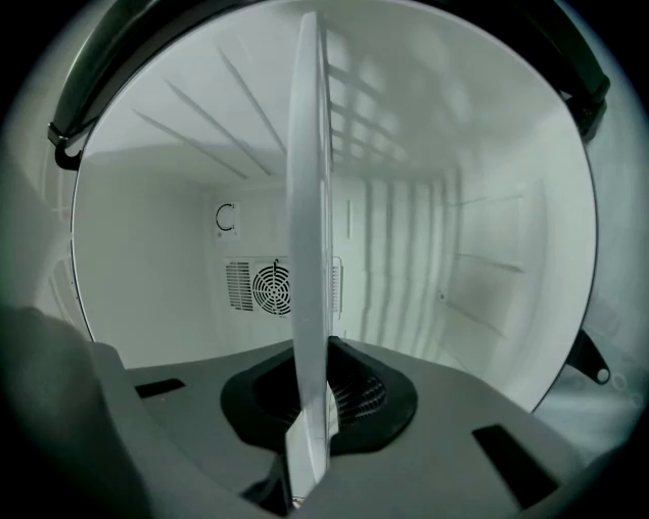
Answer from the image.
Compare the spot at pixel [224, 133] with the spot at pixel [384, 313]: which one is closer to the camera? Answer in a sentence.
Comparing the spot at pixel [224, 133] with the spot at pixel [384, 313], the nearer to the camera is the spot at pixel [224, 133].
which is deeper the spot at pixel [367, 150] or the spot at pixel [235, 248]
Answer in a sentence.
Between the spot at pixel [235, 248] and the spot at pixel [367, 150], the one that lies farther from the camera is the spot at pixel [235, 248].
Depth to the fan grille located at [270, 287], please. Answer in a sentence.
As far as I can tell, the fan grille located at [270, 287] is 23.1 centimetres from the camera.
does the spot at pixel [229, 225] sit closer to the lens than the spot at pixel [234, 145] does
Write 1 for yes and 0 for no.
0
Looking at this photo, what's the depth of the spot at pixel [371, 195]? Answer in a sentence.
The scene depth at the spot at pixel [371, 195] is 20.5 centimetres.
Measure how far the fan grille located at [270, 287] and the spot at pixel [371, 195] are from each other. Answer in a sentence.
From the fan grille located at [270, 287] to the spot at pixel [371, 195] it is 20.4 centimetres.
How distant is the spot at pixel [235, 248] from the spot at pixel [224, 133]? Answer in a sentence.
A string stretched from the spot at pixel [224, 133] to the spot at pixel [235, 248] would measure 17.4 centimetres.
